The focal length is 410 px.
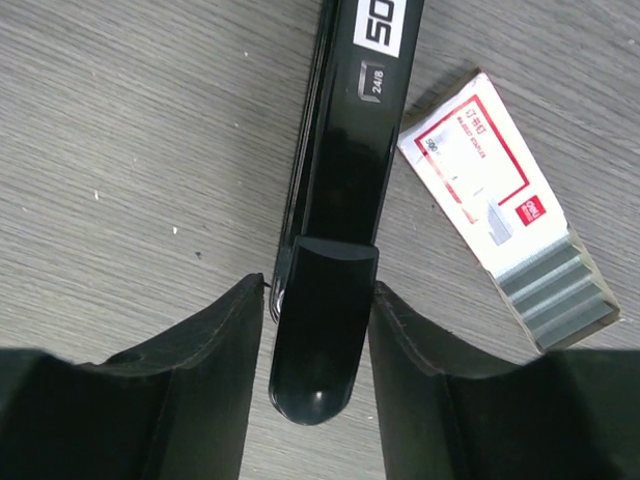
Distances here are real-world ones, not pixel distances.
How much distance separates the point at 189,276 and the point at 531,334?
16.4 cm

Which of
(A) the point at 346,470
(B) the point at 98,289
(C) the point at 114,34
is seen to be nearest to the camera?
(C) the point at 114,34

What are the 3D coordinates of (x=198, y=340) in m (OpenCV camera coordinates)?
(-0.026, 0.022, 0.087)

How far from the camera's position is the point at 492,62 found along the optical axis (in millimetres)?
149

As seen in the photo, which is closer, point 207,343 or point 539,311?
point 207,343

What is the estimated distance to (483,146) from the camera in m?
0.151

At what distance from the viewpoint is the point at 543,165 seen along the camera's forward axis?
0.542 feet

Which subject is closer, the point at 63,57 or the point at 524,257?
the point at 63,57

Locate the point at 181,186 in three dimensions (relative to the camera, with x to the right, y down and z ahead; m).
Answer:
(-0.057, -0.022, 0.168)

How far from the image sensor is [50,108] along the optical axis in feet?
0.507

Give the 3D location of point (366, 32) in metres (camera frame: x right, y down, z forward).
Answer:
(0.013, -0.056, 0.110)

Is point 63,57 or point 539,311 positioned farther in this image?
point 539,311

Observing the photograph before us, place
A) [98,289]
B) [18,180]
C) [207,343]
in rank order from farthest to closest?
[98,289]
[18,180]
[207,343]

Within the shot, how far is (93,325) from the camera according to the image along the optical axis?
196 millimetres

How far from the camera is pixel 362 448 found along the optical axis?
23.4 centimetres

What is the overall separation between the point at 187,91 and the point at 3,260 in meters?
0.117

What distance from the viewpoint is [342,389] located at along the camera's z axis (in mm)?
127

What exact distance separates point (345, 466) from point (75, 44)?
24.9cm

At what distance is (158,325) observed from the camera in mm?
196

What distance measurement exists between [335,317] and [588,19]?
0.139m

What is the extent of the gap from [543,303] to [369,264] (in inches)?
4.37

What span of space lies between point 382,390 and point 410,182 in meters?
0.091

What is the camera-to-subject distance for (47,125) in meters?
0.157
